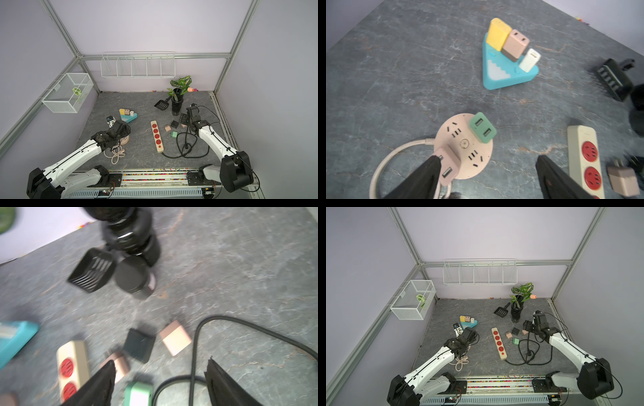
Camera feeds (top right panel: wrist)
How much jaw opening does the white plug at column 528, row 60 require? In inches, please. Maybe 1.1 inches.
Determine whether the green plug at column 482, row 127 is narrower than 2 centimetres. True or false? False
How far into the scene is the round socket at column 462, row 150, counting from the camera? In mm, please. Estimated at 192 millimetres.
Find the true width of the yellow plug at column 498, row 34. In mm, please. It's about 41 millimetres across.
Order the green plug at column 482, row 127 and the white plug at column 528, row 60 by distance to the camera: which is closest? Looks like the green plug.
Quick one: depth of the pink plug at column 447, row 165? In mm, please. I'd say 143 millimetres.
